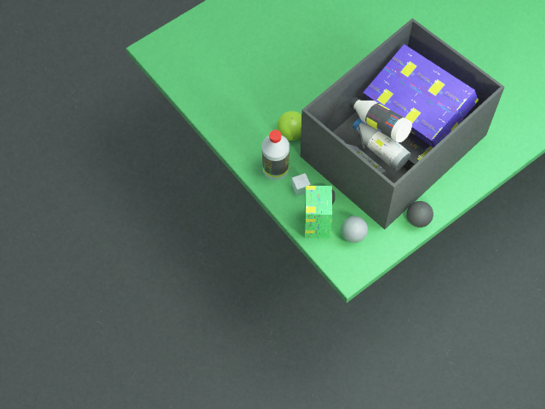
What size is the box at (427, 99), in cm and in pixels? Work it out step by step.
True size: about 23.9 cm
Edges: (384, 67), (458, 122)
Size in pixels = sqrt((458 - 384)^2 + (122 - 67)^2) = 92 px
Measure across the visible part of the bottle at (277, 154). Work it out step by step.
True size: about 6.6 cm
Edges: (262, 154), (289, 154)
Size in pixels = 289 - 262 = 27 px
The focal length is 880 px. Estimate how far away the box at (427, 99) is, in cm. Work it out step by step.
Depth = focal length * true size / size in pixels = 880 * 23.9 / 92 = 228.6 cm
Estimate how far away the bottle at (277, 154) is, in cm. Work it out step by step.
Depth = focal length * true size / size in pixels = 880 * 6.6 / 27 = 215.1 cm
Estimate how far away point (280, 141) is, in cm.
217.2
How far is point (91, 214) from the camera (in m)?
2.97
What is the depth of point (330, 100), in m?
2.20
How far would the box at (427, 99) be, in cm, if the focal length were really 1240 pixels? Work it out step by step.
Depth = focal length * true size / size in pixels = 1240 * 23.9 / 92 = 322.1 cm
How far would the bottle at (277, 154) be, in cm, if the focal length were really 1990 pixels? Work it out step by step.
Depth = focal length * true size / size in pixels = 1990 * 6.6 / 27 = 486.4 cm
